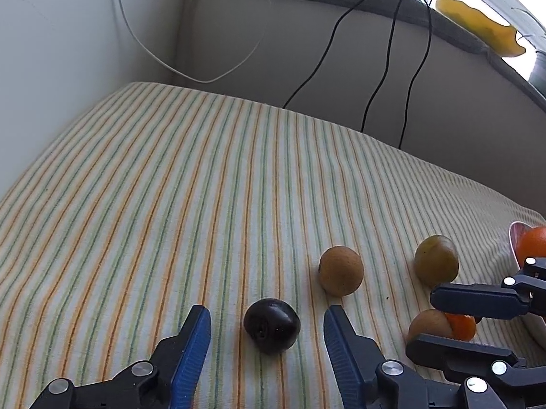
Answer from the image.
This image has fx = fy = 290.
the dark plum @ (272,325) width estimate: 2 cm.
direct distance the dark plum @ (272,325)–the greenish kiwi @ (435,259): 12 cm.
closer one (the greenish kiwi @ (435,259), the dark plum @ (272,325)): The dark plum.
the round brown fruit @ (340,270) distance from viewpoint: 15 cm.
